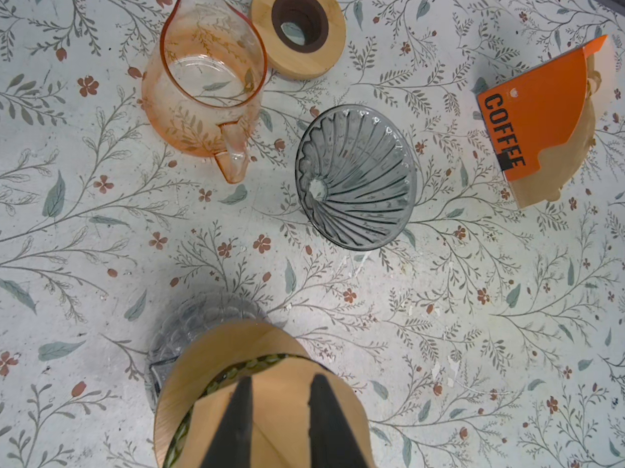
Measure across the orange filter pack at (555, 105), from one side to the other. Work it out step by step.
True span ~ 10.7 cm
Edge pixels: (537, 66), (582, 162)
Span in pixels = sqrt((582 - 537)**2 + (162 - 66)**2) = 106 px
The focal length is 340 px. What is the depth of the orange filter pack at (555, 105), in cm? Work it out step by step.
Distance = focal length * true span / span in pixels = 340 * 10.7 / 106 = 34.3 cm
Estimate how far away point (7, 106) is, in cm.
26.7
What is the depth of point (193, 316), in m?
0.287
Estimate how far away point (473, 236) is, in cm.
40.8
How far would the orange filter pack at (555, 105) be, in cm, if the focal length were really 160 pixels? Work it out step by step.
Distance = focal length * true span / span in pixels = 160 * 10.7 / 106 = 16.2 cm
